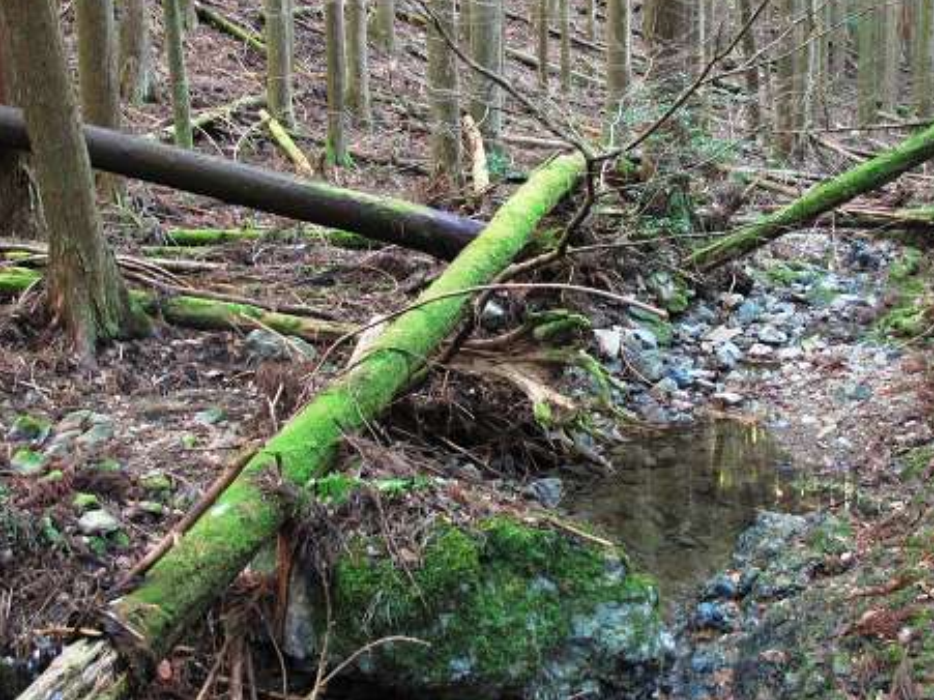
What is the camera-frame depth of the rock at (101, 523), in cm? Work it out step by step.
Edge pixels: (77, 526), (118, 518)
Real size parallel to the image plane ≈ 15.0 cm
Apparent size = sqrt((118 - 77)^2 + (526 - 518)^2) = 42 px
Focal length ≈ 1120 px
Depth = focal length * real size / apparent size = 1120 * 15.0 / 42 = 400.0 cm
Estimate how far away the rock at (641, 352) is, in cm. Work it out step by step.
Edge pixels: (644, 330), (644, 381)
Real size parallel to the image plane ≈ 33.8 cm
Apparent size = 381 - 330 = 51 px
Depth = focal length * real size / apparent size = 1120 * 33.8 / 51 = 742.3 cm
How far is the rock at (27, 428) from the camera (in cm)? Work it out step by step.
Edge pixels: (9, 428), (51, 432)
Real size parallel to the image plane ≈ 18.0 cm
Apparent size = sqrt((51 - 9)^2 + (432 - 428)^2) = 42 px
Depth = focal length * real size / apparent size = 1120 * 18.0 / 42 = 480.0 cm
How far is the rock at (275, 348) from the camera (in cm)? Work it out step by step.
Edge pixels: (244, 337), (314, 357)
Real size parallel to the image plane ≈ 39.8 cm
Apparent size = sqrt((314 - 244)^2 + (357 - 337)^2) = 73 px
Depth = focal length * real size / apparent size = 1120 * 39.8 / 73 = 610.6 cm
